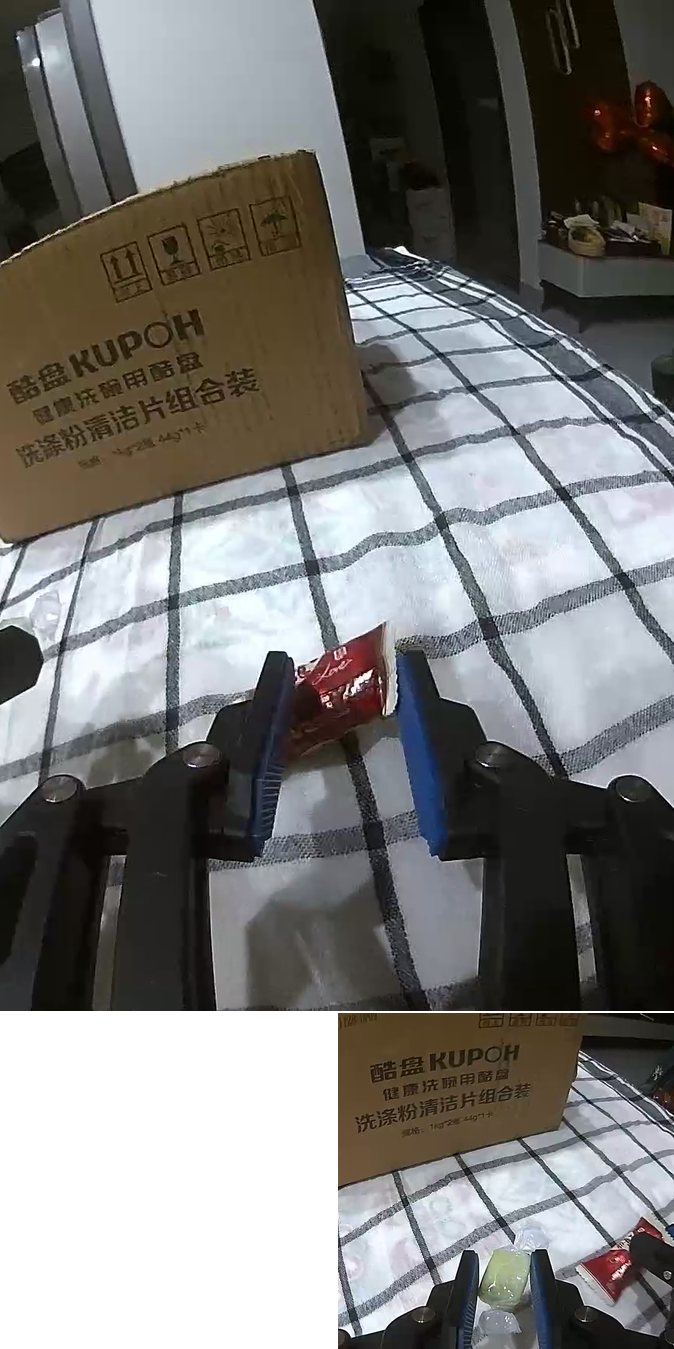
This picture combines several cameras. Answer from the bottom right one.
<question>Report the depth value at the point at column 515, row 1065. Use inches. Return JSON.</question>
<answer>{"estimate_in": 8.1}</answer>
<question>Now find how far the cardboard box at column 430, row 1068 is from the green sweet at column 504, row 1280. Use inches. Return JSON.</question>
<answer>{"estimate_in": 5.4}</answer>
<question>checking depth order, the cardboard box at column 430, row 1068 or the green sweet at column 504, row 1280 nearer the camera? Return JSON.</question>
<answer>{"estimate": "green sweet"}</answer>
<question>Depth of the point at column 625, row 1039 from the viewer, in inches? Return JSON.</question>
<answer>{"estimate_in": 98.9}</answer>
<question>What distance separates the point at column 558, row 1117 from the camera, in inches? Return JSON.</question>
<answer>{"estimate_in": 10.7}</answer>
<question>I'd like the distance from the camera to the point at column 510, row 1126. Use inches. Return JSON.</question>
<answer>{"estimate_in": 9.9}</answer>
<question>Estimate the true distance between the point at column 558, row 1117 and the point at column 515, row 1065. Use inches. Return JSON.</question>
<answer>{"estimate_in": 3.3}</answer>
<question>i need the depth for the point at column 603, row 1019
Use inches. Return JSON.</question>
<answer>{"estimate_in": 86.5}</answer>
